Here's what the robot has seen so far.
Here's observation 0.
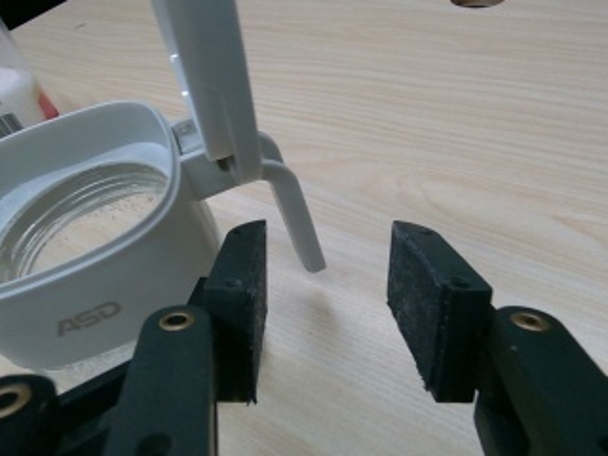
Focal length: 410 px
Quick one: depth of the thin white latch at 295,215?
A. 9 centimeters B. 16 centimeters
B
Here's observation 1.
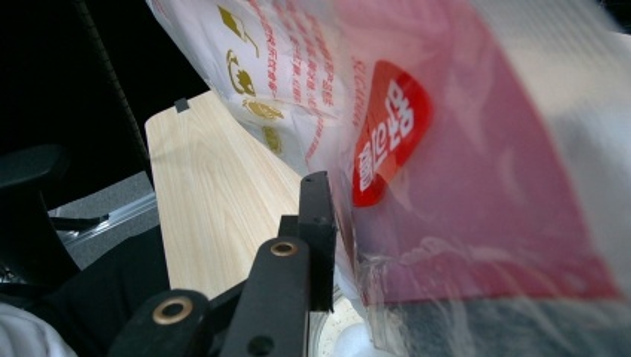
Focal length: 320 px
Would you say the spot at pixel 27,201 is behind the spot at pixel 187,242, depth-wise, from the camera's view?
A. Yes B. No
A
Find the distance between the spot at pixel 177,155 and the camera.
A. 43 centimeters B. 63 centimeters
A
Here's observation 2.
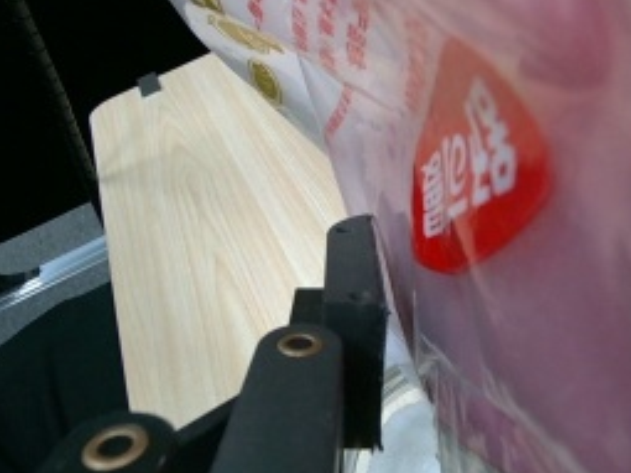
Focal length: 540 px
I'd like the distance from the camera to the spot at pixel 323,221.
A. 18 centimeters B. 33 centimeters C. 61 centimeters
B
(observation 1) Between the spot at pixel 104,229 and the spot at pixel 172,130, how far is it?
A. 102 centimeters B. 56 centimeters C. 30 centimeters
A
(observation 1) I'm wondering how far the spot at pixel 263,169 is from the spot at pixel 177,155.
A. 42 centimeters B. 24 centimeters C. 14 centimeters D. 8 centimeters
C
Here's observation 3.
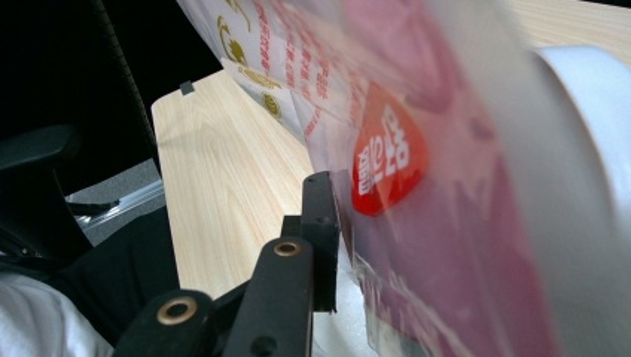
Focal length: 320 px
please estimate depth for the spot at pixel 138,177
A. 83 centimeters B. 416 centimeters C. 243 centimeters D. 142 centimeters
D
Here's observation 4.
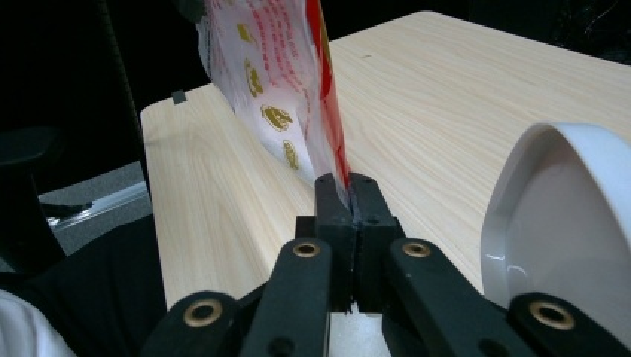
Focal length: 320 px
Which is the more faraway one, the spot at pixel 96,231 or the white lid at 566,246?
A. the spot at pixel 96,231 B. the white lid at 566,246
A
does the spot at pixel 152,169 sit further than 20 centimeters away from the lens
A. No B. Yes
B
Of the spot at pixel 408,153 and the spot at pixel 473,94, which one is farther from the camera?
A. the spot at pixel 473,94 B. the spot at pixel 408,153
A
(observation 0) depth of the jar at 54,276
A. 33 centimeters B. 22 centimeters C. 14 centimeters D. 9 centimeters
D
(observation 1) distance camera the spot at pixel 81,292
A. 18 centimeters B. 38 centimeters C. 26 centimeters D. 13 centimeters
B
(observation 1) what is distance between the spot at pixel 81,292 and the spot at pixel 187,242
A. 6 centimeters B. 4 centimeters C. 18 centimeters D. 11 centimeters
C
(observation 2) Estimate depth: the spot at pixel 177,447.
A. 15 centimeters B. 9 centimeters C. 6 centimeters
C
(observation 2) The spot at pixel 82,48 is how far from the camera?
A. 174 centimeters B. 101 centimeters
B
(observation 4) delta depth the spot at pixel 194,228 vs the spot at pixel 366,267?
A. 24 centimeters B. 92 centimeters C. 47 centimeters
A
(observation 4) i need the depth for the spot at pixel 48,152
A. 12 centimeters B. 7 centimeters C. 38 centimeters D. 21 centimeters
C
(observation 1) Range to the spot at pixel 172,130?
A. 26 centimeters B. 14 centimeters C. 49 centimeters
C
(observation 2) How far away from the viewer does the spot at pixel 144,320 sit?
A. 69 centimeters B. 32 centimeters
B
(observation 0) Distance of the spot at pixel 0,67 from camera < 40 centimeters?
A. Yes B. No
A
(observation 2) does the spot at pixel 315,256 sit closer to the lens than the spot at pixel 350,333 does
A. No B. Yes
A
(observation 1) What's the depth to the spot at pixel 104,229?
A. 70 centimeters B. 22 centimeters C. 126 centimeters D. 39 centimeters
C
